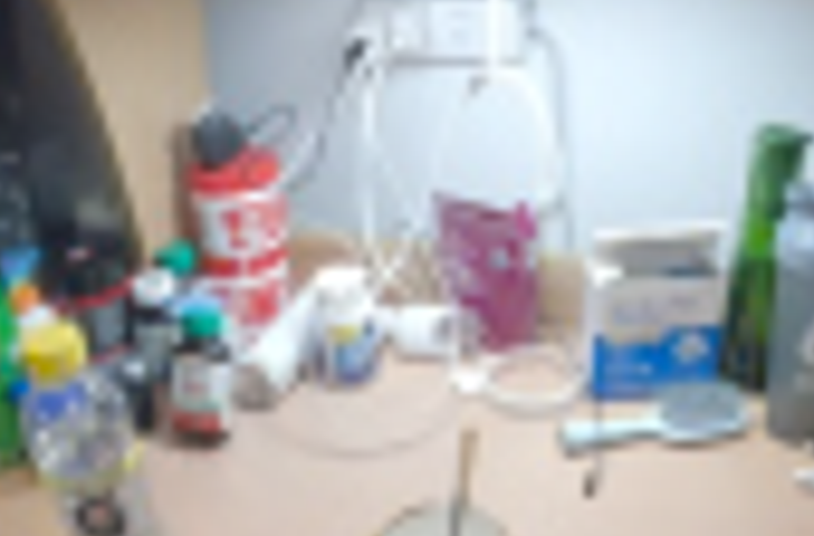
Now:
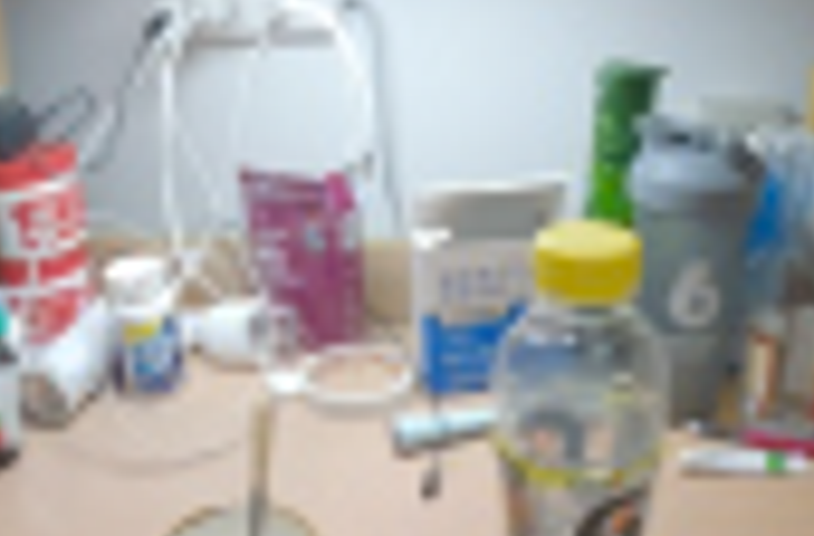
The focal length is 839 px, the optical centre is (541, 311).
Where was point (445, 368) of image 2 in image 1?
[608, 379]
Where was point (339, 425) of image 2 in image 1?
[516, 424]
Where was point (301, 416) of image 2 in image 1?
[483, 414]
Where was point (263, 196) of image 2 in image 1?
[454, 217]
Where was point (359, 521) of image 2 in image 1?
[531, 512]
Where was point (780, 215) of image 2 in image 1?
out of view
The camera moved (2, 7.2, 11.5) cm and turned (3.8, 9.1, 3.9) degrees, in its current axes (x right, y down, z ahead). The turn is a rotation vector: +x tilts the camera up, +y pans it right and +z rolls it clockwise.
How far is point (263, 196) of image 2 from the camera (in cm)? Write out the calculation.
Same point in image 1: (454, 217)
Lens distortion: too large to triangulate
Depth by eye ≈ 67.9 cm
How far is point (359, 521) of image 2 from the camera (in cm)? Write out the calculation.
Same point in image 1: (531, 512)
Lens distortion: too large to triangulate
Depth by eye ≈ 53.0 cm
